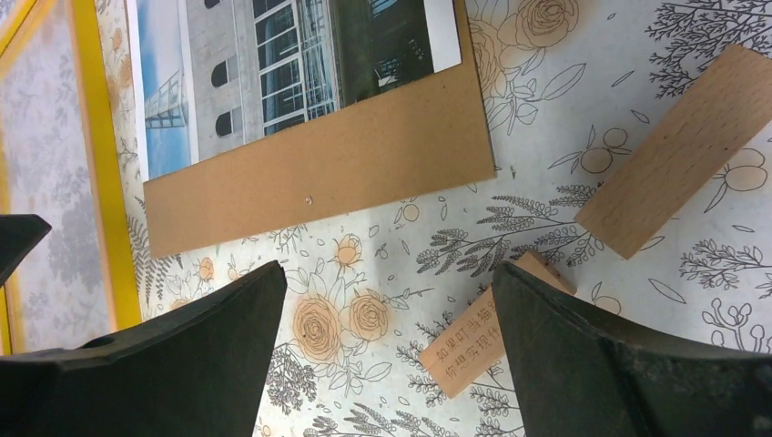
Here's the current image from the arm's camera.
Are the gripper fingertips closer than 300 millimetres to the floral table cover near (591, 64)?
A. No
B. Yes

B

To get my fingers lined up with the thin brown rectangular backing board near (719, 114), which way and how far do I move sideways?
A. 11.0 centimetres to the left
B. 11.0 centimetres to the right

B

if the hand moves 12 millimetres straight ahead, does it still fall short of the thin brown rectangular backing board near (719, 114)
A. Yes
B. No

A

